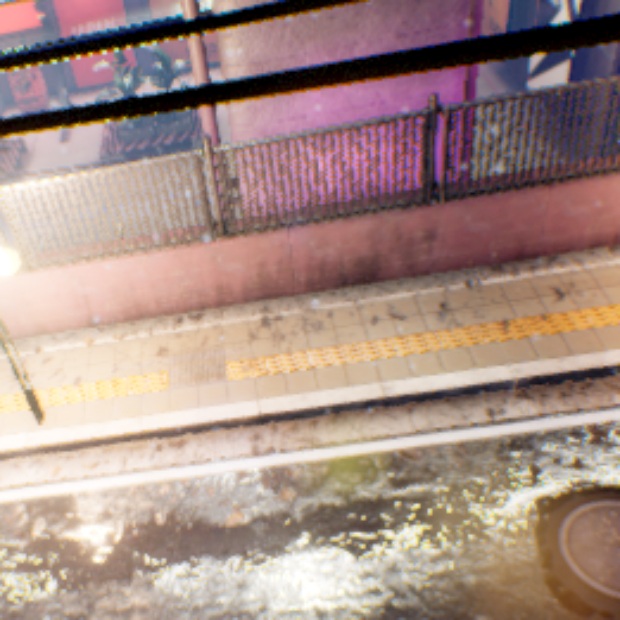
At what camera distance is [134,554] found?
734 cm

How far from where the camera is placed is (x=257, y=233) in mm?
9263

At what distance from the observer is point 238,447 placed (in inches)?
329

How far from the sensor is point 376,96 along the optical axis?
10.3 metres

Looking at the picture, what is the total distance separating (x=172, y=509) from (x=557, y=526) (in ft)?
12.3

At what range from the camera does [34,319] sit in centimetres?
959

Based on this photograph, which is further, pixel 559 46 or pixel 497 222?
pixel 497 222

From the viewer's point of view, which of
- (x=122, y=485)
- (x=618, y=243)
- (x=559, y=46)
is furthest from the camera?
(x=618, y=243)

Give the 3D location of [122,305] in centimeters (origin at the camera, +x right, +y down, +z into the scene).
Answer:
(-249, -4, 967)

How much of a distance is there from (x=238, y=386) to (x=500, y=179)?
150 inches

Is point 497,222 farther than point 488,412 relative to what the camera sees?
Yes

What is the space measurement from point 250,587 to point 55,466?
2.80 meters

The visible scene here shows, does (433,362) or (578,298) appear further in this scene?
(578,298)

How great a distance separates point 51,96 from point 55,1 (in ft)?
12.4

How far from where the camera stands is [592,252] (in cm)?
1024

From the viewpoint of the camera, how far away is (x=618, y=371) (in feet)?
29.0

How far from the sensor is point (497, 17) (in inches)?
1031

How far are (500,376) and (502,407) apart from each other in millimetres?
338

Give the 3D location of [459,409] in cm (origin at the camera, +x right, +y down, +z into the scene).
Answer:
(155, 113, 863)

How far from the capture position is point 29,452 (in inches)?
328

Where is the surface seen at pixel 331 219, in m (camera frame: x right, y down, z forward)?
(0.17, -1.03, 9.35)

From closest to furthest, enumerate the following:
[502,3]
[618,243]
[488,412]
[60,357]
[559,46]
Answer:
[559,46], [488,412], [60,357], [618,243], [502,3]

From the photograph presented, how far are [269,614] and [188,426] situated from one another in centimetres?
242
